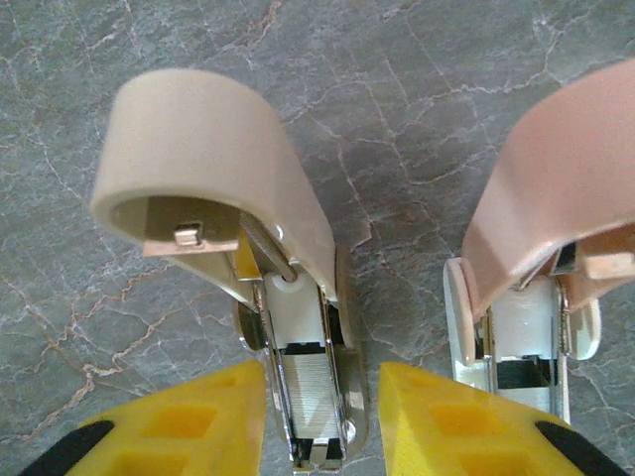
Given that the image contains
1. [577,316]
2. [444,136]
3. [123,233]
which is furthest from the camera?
[444,136]

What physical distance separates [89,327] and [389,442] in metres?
0.103

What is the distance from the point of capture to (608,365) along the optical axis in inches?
4.09

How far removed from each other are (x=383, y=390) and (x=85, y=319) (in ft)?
0.328

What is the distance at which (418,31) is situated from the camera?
0.320 ft

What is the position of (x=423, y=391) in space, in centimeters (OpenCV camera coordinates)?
(2.0, 3.0, 7.5)

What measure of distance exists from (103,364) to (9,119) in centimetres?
8.3

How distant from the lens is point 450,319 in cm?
10.1

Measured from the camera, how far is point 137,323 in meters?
0.124

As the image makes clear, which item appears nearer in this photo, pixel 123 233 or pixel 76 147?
pixel 123 233

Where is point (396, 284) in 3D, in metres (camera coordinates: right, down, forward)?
(0.021, 0.014, 0.109)

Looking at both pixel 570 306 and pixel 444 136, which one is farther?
pixel 444 136

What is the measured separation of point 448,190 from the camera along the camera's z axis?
4.05 inches

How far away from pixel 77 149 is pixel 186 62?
0.043 meters

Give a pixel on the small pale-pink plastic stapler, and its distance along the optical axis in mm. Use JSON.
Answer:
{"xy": [198, 129], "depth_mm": 42}

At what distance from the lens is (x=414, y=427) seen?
6.2cm

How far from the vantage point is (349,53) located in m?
0.101

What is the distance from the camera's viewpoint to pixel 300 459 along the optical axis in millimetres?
104
